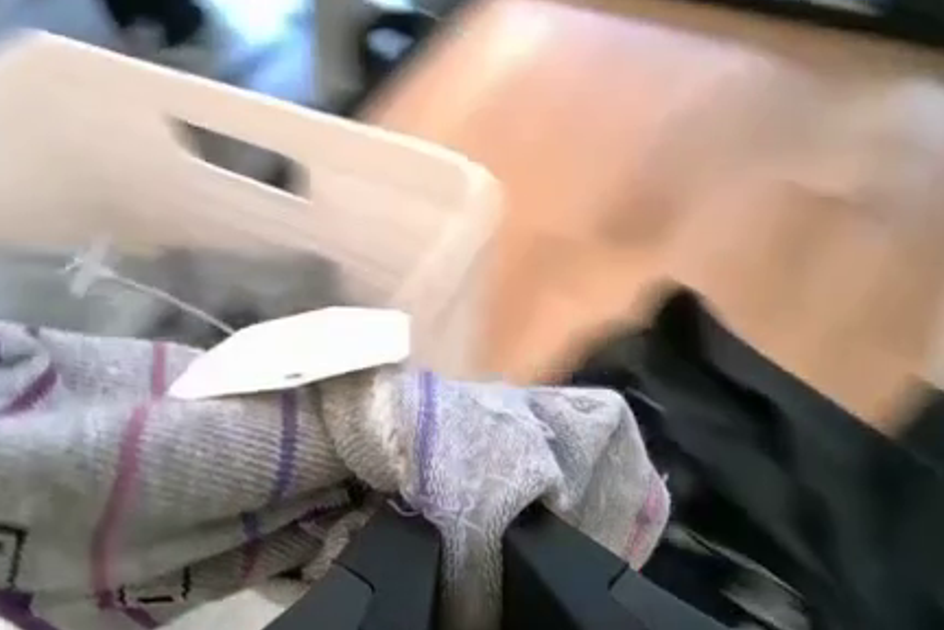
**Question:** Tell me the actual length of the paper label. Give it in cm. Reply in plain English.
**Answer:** The estimate for the length of the paper label is 3.4 centimeters.

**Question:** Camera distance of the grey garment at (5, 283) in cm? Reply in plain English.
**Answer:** The camera is separated from the grey garment at (5, 283) by 33.5 centimeters.

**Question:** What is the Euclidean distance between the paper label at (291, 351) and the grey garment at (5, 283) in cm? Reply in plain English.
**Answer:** The direct distance between the paper label at (291, 351) and the grey garment at (5, 283) works out to 28.6 centimeters.

